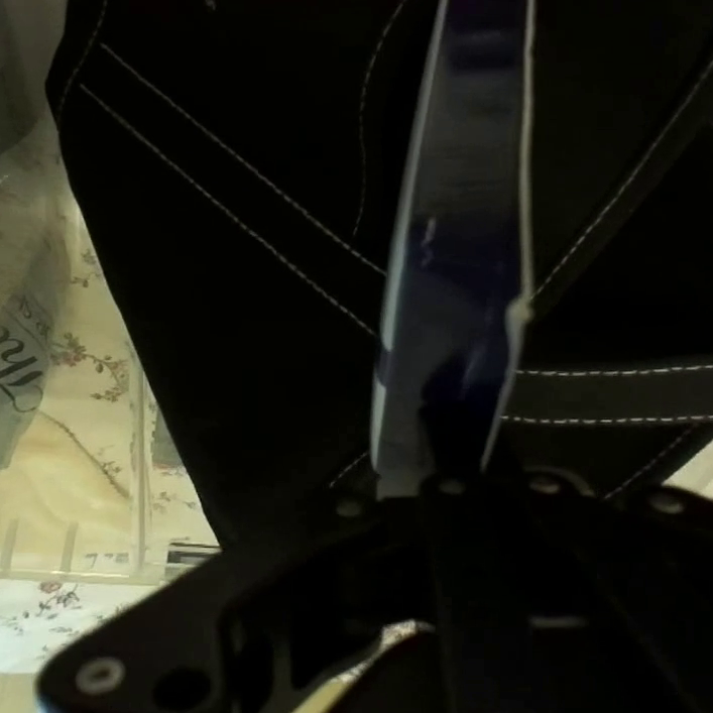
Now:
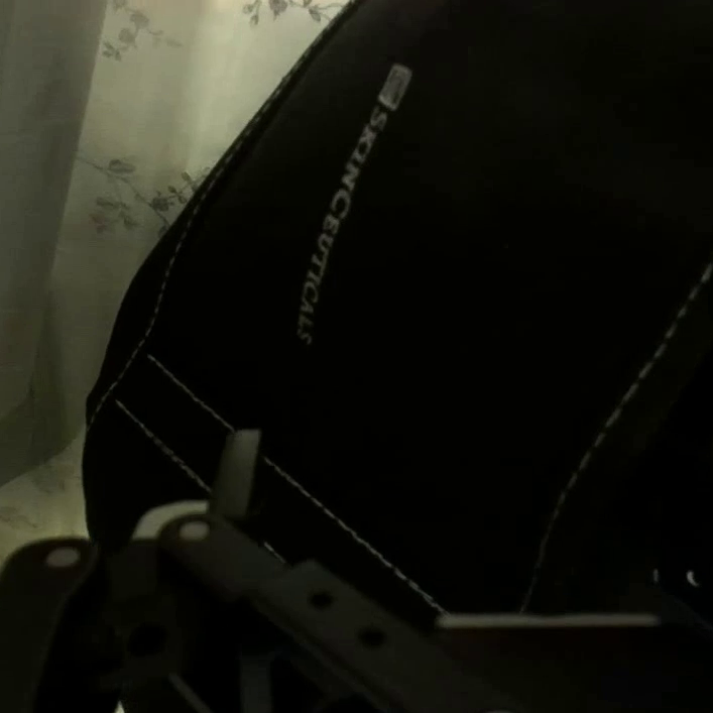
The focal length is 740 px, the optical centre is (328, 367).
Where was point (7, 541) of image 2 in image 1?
[4, 206]
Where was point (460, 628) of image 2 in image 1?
on the gripper
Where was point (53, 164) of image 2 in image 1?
out of view
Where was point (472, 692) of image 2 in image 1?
on the gripper
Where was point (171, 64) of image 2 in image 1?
out of view
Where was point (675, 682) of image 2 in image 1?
on the gripper
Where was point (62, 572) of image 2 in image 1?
on the gripper
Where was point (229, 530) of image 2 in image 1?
on the gripper
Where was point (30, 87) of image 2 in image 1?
out of view
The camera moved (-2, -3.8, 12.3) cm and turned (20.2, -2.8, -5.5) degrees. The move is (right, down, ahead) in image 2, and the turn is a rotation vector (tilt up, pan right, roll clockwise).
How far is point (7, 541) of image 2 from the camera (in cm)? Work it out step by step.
Match in image 1: (4, 206)
Lens distortion: small
Without the rotation = (4, 206) rotated by (-20.2, 2.8, 5.5) degrees = (56, 443)
Disparity in y = 443 - 541 = -98 px
Pixels from centre = 443 - 367 = 76 px
Depth = (focal length * move down - pixels from centre * move ahead) / disparity = (740 * (-3.8) - 76 * 12.3) / (-98) = (-2812 - 934.8) / (-98) = -3746.8 / (-98) = 38.2 cm
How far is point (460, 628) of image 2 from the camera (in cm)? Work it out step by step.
Match in image 1: it moves with the camera, so can't triangulate
Depth by eye ~ 9.6 cm
